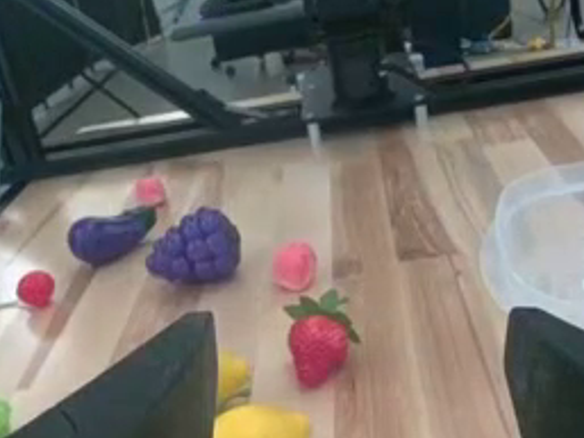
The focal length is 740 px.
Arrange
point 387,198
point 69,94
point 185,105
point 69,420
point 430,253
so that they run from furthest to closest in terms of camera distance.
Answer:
point 69,94
point 185,105
point 387,198
point 430,253
point 69,420

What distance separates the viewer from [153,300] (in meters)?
0.499

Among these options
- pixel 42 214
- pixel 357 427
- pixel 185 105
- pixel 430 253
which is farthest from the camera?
pixel 185 105

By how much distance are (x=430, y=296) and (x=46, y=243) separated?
34.1cm

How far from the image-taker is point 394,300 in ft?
1.454

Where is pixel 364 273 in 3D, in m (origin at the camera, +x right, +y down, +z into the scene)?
(0.047, 0.035, 0.479)

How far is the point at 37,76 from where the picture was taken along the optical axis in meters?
0.771

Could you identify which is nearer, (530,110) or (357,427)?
(357,427)

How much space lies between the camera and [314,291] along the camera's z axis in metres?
0.469

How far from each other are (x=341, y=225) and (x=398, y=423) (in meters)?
0.222

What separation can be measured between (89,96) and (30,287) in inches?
18.87

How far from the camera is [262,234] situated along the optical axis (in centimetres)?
56.1

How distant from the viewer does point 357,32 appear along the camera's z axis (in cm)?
71.0

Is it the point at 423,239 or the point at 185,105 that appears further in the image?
the point at 185,105

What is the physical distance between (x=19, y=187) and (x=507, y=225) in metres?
0.543

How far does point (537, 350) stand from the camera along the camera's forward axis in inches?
3.72

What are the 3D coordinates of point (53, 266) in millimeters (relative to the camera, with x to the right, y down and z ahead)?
(-187, 37, 579)

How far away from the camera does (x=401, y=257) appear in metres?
0.489

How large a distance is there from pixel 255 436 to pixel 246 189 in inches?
14.59

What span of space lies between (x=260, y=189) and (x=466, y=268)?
9.29 inches

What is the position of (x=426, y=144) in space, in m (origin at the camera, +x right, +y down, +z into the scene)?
(0.121, -0.068, 0.670)

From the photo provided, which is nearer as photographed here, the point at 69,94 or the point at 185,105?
the point at 185,105

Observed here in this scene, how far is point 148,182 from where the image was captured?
0.660m
